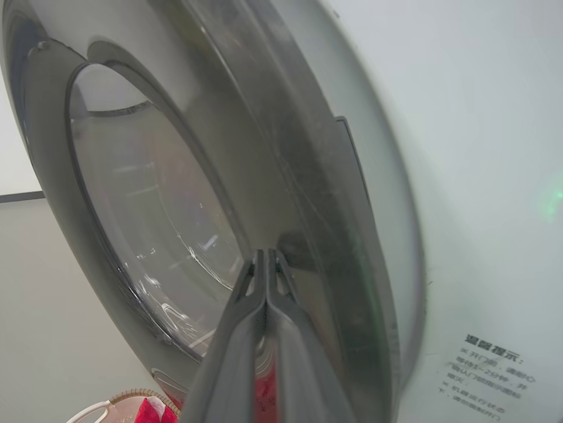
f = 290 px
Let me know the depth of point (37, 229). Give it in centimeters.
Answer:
~107 cm.
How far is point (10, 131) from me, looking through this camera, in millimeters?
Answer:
~1143 mm.
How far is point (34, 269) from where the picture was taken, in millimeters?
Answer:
~859 mm.
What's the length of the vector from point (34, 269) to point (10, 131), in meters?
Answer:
~0.73 m.
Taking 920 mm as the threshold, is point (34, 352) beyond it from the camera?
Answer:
No.
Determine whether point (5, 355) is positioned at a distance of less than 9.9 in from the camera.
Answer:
No.
